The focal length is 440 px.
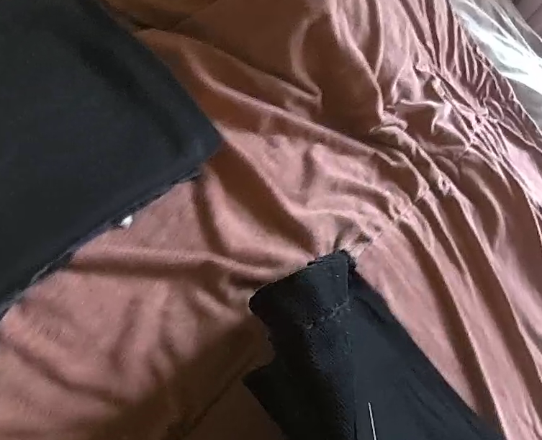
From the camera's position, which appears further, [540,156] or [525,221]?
[540,156]

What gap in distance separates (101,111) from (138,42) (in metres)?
0.08

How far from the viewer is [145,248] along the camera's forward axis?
0.27 metres

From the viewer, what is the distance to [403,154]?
492 millimetres

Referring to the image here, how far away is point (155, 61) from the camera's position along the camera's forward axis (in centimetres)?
31.3

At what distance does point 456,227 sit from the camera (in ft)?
1.57

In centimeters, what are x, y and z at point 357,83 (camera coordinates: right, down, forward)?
(8.6, -14.5, 44.7)

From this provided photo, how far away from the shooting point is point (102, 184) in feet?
0.80

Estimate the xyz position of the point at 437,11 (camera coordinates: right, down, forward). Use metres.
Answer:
(0.271, -0.375, 0.677)

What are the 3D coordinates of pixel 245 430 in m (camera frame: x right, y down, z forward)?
(-0.017, 0.119, 0.234)

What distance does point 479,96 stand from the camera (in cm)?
74.5

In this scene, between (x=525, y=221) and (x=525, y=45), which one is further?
(x=525, y=45)

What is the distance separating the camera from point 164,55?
36.3 cm

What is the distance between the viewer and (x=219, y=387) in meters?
0.24

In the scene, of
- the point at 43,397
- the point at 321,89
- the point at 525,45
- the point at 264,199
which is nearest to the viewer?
the point at 43,397

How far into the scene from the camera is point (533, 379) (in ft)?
1.29

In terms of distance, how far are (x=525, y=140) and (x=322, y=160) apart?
0.55 m

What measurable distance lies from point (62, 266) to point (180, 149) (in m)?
0.11

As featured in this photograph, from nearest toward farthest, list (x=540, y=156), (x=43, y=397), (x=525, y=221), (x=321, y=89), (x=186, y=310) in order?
(x=43, y=397), (x=186, y=310), (x=321, y=89), (x=525, y=221), (x=540, y=156)

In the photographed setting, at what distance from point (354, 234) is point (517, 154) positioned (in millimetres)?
527

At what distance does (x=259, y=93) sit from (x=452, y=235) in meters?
0.26

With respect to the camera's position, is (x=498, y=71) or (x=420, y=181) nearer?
(x=420, y=181)

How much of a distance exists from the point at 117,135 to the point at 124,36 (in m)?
0.10
